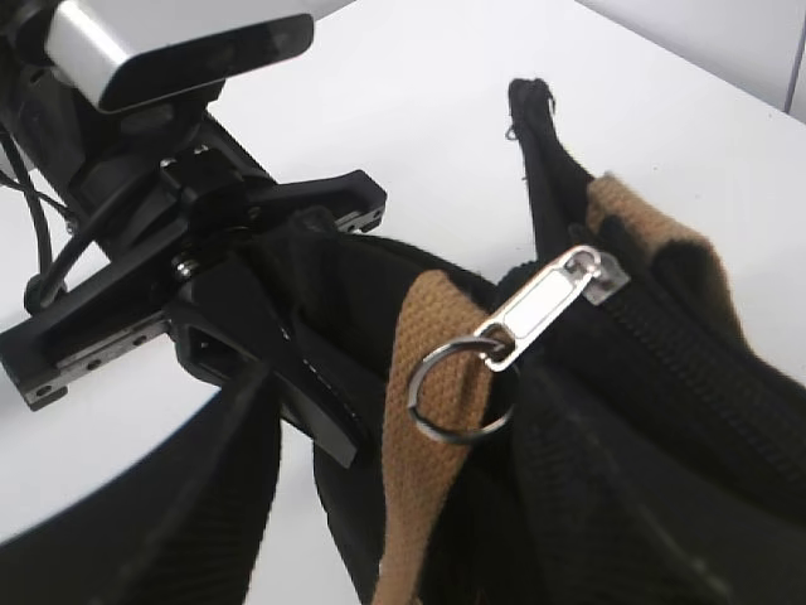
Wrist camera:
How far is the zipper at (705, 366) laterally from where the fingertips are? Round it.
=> 5 centimetres right
